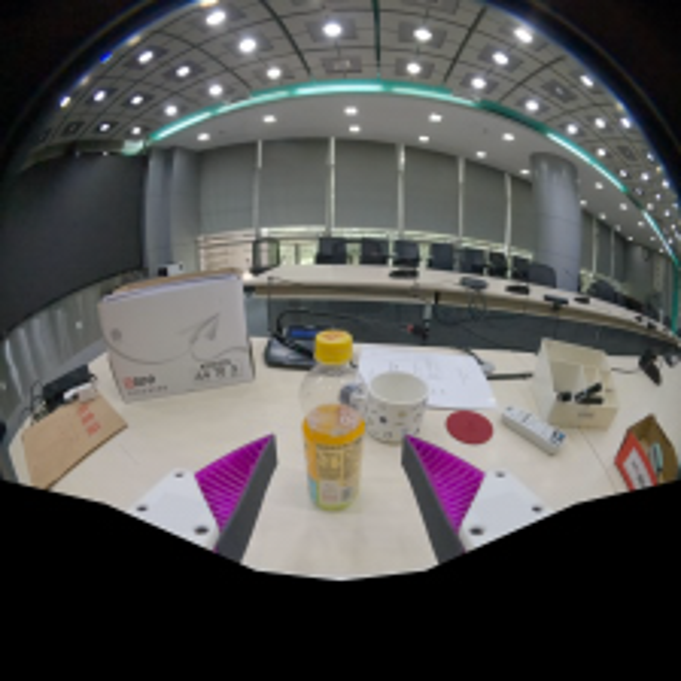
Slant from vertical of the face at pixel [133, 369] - 2 deg
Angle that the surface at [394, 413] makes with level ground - 88 deg
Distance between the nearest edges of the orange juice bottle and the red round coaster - 19.9 cm
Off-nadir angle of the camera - 67 deg
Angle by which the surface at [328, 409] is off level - 84 deg
